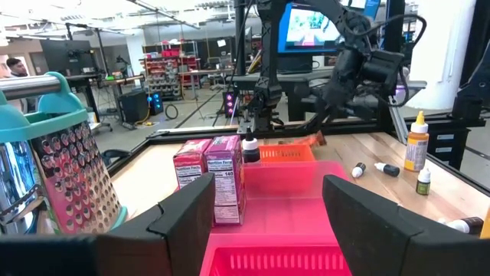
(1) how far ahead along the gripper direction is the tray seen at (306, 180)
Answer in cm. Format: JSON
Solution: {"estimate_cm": 30.7}
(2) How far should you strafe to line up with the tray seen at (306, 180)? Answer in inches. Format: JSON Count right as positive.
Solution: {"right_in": 3.9}
